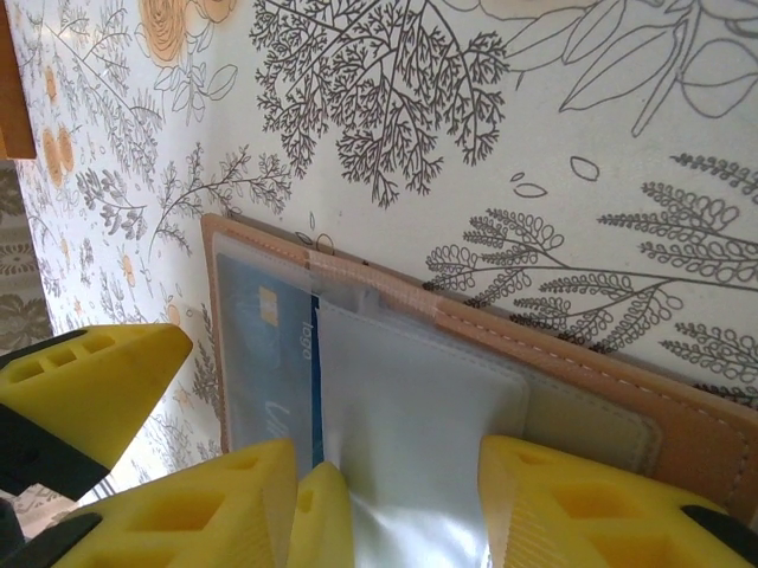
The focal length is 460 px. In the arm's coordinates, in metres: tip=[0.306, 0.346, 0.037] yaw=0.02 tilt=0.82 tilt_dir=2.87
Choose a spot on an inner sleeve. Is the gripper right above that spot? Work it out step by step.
Inner sleeve: pixel (415, 402)
Where the gripper would land: (442, 426)
Error right in the image ≈ -0.008 m
Error up in the image ≈ 0.003 m
Image right, in the arm's axes = (cos(yaw), sin(yaw)) = (cos(0.02), sin(0.02)) = (1.000, 0.020)
Image up, in the arm's axes = (-sin(yaw), cos(yaw)) = (-0.020, 1.000)
Move = error right × image right + error up × image up = -0.008 × (1.000, 0.020) + 0.003 × (-0.020, 1.000) = (-0.008, 0.003) m
New position = tip + move = (0.306, 0.346) + (-0.008, 0.003) = (0.298, 0.349) m
Length of the move = √((-0.008)² + 0.003²) = 0.009 m
Lined up (within 0.02 m)? 0.009 < 0.02, so yes
